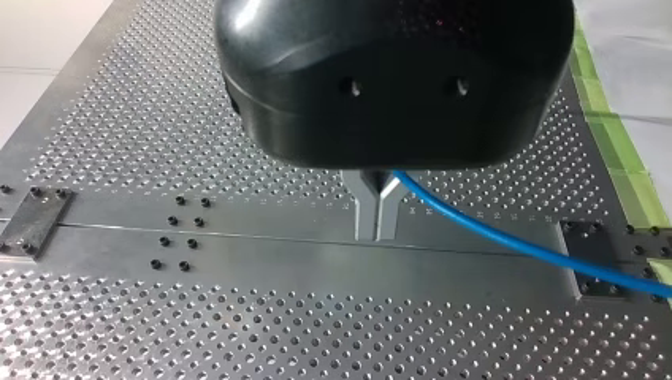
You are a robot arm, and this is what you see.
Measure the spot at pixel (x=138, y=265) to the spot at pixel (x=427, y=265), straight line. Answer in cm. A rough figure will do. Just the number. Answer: 31
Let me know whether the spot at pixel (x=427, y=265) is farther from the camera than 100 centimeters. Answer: no
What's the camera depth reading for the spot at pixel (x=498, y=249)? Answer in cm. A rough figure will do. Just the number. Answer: 54
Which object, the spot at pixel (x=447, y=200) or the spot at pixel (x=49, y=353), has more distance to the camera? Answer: spot at pixel (x=447, y=200)
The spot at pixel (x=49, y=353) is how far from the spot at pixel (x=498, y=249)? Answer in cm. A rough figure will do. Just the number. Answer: 47
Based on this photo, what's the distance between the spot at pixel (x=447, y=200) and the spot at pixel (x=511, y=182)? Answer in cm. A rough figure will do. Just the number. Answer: 9
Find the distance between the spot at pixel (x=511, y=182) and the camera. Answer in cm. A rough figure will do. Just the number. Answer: 61
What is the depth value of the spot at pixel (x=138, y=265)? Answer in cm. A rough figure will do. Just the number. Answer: 52
